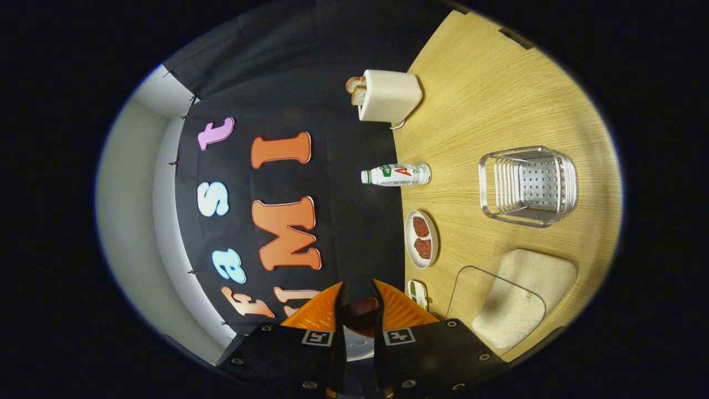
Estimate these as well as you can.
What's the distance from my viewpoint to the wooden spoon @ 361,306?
Along the camera's viewing axis, the wooden spoon @ 361,306 is 102 millimetres out.
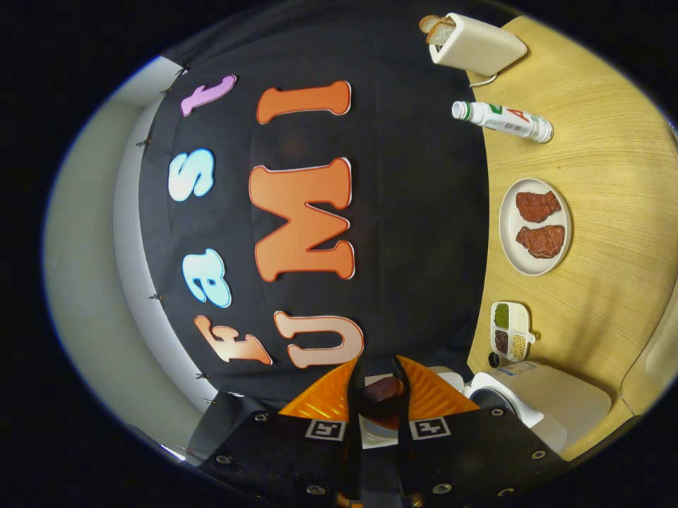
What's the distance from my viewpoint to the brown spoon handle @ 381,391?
Along the camera's viewing axis, the brown spoon handle @ 381,391 is 93 millimetres out.
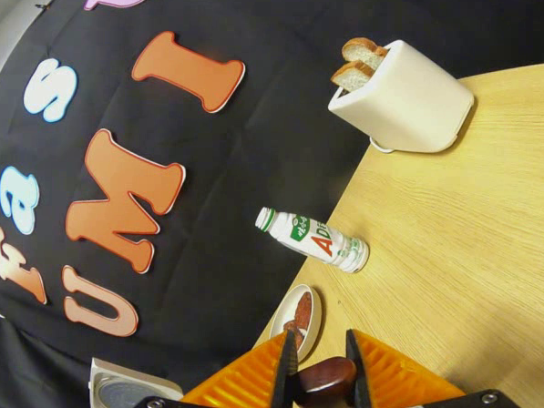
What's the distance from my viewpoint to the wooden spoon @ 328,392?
Along the camera's viewing axis, the wooden spoon @ 328,392 is 92 millimetres out.
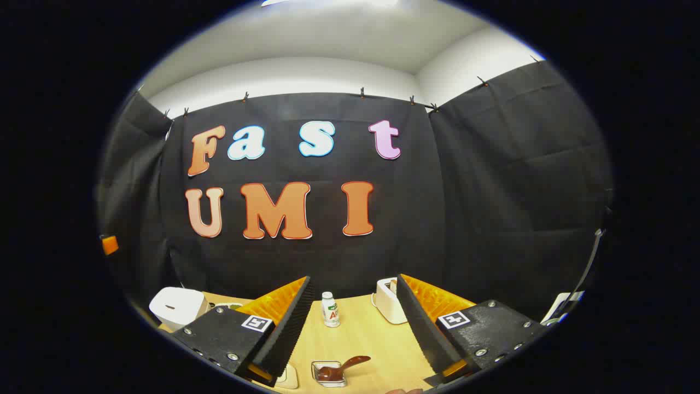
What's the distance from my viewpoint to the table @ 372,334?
Along the camera's viewing axis, the table @ 372,334 is 437 millimetres out.
